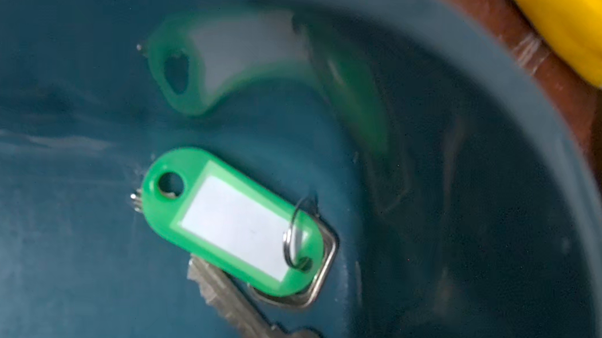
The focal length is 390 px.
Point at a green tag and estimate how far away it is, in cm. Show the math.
Location: (208, 210)
Edges: (147, 172), (316, 273)
Apparent span = √((316 − 147)² + (273 − 172)²) = 197 px
Actual span ≈ 4.9 cm
Depth = focal length × actual span / apparent span = 390 × 4.9 / 197 = 9.7 cm
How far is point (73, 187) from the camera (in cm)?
8.9
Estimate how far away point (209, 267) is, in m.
0.10
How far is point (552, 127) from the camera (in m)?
0.05
